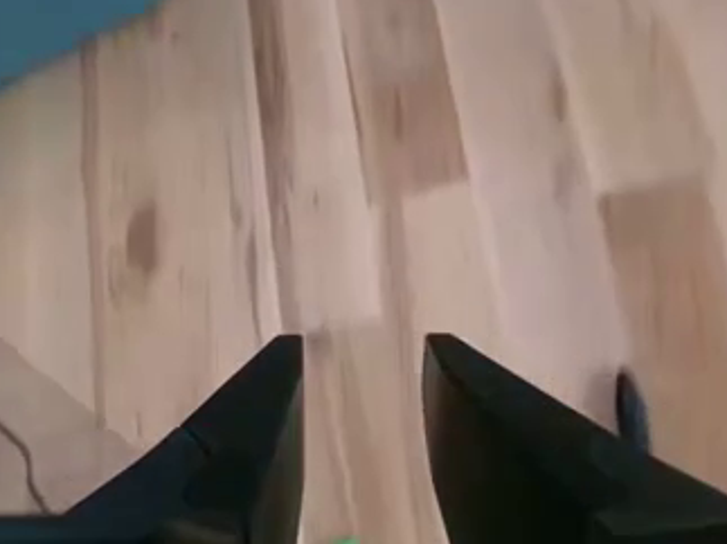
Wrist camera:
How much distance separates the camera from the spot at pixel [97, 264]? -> 35 centimeters
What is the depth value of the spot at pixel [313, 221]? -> 32 centimeters
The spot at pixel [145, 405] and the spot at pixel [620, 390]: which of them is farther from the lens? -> the spot at pixel [145, 405]
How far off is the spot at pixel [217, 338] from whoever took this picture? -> 32 centimeters
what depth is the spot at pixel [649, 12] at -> 30 centimeters
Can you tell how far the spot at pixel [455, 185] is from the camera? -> 31 centimeters
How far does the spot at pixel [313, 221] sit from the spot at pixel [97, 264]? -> 11 centimeters
